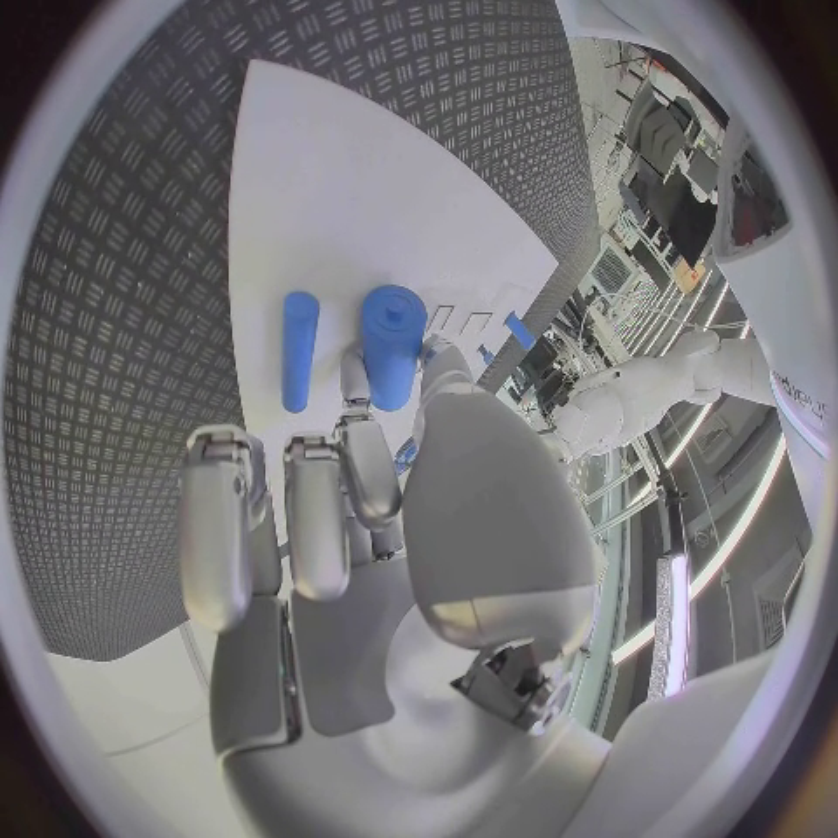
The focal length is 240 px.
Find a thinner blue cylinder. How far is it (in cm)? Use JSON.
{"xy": [299, 350], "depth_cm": 8.8}
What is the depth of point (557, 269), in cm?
30.5
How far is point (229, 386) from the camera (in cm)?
9.3
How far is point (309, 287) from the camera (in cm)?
8.9
